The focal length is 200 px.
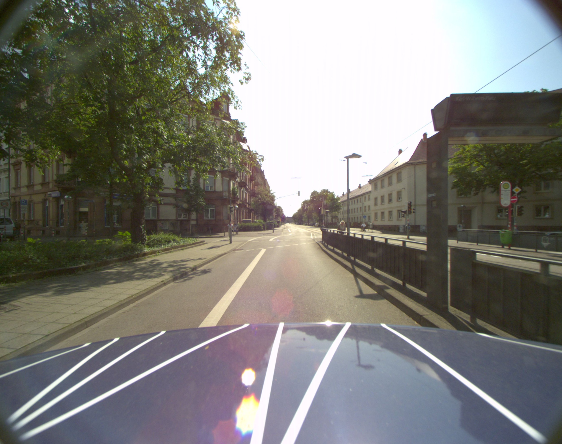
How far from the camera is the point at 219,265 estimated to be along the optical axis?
26.7ft

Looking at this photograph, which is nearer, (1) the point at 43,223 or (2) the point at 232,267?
(2) the point at 232,267

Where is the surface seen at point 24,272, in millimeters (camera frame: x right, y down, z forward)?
(-6319, 1188, 4833)

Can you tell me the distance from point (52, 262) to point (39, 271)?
0.43 meters

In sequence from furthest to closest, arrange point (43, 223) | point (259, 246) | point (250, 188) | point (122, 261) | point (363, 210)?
point (363, 210)
point (250, 188)
point (43, 223)
point (259, 246)
point (122, 261)

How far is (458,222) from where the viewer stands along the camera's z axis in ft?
88.9

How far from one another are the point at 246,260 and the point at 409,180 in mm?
29847

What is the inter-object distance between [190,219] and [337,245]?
21.3 metres

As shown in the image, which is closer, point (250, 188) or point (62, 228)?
point (62, 228)

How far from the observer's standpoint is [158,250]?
9263 millimetres

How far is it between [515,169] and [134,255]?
1273 inches

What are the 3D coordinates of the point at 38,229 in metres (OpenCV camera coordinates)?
(-25.85, 0.53, 20.94)

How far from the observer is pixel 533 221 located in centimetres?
2344

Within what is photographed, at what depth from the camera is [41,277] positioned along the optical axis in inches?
194

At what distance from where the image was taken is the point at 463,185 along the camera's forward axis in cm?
2170

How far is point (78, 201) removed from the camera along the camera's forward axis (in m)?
18.8

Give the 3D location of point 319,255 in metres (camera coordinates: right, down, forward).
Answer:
(1.78, 1.52, 9.46)

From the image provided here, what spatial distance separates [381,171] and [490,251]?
33747 mm

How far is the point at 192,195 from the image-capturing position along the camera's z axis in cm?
2090

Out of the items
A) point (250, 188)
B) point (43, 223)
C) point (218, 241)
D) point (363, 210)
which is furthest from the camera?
point (363, 210)

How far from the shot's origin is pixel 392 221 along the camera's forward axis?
33595 mm

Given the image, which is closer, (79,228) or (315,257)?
(315,257)

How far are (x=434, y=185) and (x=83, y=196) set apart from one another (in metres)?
26.1
